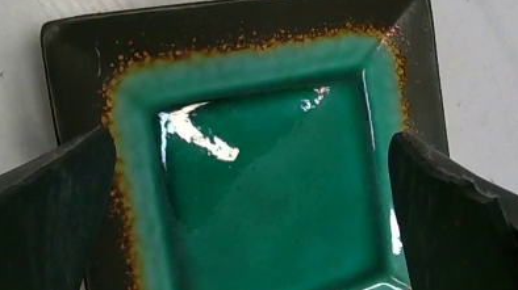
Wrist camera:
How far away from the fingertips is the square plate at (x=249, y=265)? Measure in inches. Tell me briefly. Measured from the fingertips, the square plate at (x=249, y=265) is 5.2in away.
